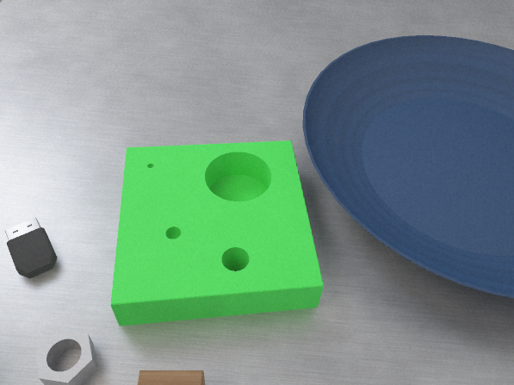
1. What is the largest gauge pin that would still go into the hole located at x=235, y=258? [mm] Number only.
16
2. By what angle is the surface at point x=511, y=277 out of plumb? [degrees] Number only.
60
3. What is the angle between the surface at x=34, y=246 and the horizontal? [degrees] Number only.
0
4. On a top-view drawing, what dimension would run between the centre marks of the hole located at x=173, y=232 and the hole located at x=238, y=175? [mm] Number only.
60
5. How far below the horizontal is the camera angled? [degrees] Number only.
50
